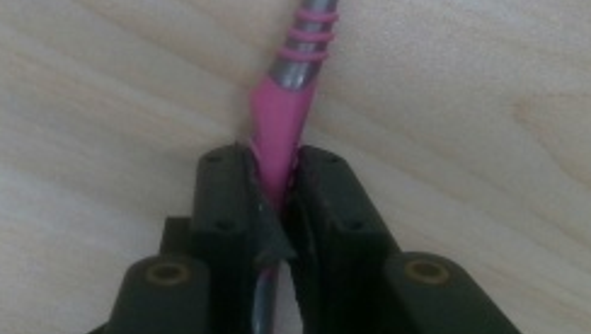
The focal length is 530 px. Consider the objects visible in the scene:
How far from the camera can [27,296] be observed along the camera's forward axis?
0.366ft

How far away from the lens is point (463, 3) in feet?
0.346

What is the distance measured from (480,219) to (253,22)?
6.4 centimetres

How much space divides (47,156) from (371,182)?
0.068 metres

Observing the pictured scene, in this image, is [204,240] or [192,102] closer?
[204,240]

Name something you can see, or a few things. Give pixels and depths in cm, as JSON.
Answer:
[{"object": "toothbrush", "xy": [287, 100], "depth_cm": 9.4}]

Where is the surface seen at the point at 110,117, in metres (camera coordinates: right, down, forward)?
(-0.037, -0.010, 0.102)

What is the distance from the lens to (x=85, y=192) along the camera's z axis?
10.6 cm

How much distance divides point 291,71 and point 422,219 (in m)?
0.044

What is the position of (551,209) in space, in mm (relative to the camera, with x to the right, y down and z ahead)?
(54, 9, 121)

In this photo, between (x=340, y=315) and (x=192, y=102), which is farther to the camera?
(x=192, y=102)

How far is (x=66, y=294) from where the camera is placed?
11.3 cm

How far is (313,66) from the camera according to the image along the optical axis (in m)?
0.100

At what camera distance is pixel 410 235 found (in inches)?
4.68

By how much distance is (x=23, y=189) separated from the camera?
0.104m

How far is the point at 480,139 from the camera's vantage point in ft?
0.375

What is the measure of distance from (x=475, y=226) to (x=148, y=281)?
3.23 inches
